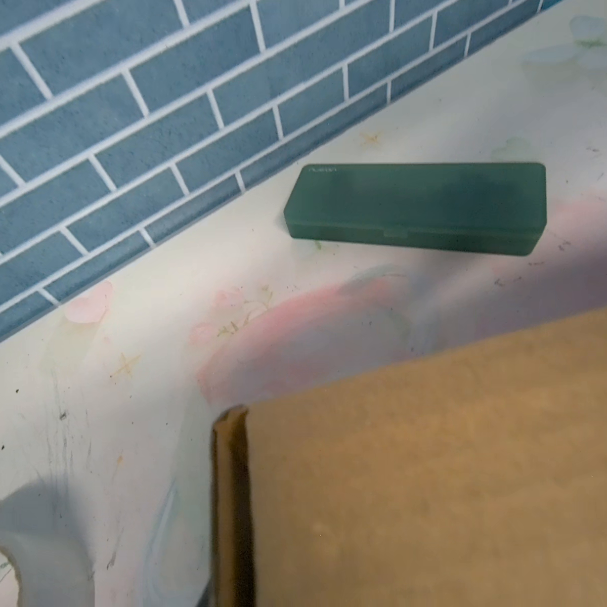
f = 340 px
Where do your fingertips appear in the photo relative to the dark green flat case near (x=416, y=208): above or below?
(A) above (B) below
B
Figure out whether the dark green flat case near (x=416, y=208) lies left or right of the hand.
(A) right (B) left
A
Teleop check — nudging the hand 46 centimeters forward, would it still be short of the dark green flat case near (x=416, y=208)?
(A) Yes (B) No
B
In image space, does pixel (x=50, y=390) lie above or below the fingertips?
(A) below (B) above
B
